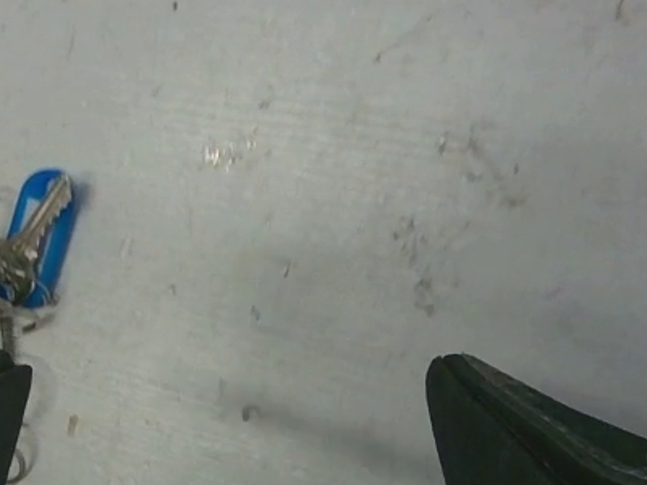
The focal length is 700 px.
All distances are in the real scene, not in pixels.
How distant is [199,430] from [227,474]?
0.02 metres

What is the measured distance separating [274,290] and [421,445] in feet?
0.21

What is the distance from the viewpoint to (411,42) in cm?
21.2

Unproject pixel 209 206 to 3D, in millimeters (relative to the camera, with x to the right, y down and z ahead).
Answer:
(-36, -11, 220)

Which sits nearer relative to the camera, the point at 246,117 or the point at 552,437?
the point at 552,437

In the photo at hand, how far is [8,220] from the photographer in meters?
0.23

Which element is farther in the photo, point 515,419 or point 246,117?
point 246,117

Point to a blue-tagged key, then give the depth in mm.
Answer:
(41, 249), 226 mm

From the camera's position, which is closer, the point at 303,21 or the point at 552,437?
the point at 552,437

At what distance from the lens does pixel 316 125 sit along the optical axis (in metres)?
0.21

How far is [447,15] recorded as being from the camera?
21.0cm

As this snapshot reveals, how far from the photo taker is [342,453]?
211mm

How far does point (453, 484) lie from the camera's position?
0.444 ft

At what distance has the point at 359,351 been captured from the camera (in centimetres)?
21.1

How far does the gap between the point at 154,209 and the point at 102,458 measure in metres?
0.09

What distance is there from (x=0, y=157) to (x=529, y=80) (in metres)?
0.17

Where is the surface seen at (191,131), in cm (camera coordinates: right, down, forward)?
(-4.2, -3.5, 22.2)

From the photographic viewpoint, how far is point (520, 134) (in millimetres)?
206
